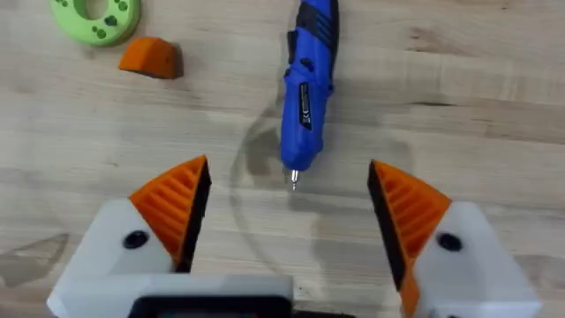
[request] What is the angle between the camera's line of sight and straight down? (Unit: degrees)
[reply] 9
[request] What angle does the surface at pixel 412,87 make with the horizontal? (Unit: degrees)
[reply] 0
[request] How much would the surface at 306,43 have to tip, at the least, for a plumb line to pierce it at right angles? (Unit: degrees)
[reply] 16
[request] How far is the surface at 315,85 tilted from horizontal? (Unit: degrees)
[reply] 18
